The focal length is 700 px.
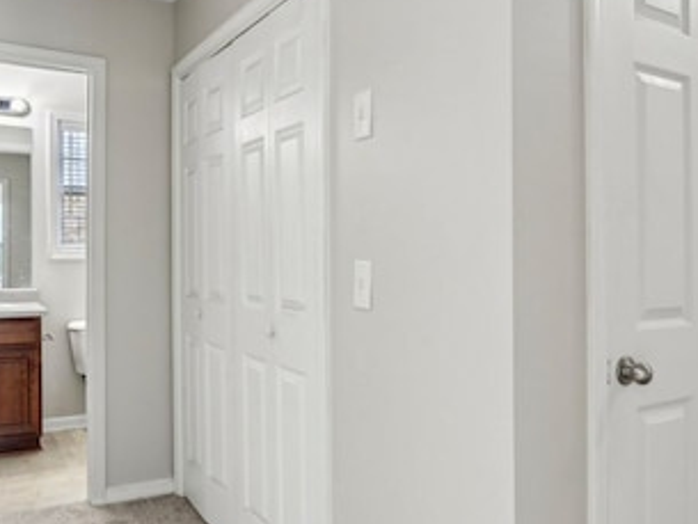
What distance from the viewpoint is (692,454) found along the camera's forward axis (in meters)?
1.62

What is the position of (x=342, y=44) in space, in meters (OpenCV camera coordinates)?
(-0.01, -0.62, 2.01)

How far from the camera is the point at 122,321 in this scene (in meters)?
3.54

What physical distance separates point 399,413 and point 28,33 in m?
2.67

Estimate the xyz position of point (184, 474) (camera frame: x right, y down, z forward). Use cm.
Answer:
(-80, 106, 354)

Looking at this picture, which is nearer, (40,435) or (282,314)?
(282,314)

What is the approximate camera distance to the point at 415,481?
5.46 ft

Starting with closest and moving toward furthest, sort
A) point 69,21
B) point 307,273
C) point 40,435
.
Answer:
point 307,273
point 69,21
point 40,435

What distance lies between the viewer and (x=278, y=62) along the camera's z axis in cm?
248

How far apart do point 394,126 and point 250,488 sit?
5.29ft

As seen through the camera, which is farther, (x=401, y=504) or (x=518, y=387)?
(x=401, y=504)

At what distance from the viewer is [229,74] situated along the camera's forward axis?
115 inches

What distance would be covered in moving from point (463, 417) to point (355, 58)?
1.03 metres

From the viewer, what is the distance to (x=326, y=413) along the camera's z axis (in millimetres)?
2079

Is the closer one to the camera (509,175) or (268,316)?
(509,175)

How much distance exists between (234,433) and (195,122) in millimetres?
1451

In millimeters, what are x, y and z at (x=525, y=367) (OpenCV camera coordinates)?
(356, 211, 1360)

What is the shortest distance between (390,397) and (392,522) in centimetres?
32

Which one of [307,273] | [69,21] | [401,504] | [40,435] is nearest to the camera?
[401,504]

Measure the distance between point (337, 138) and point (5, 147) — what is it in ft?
13.6

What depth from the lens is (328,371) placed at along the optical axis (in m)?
2.07

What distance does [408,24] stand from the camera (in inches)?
66.8

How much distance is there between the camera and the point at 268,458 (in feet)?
8.36
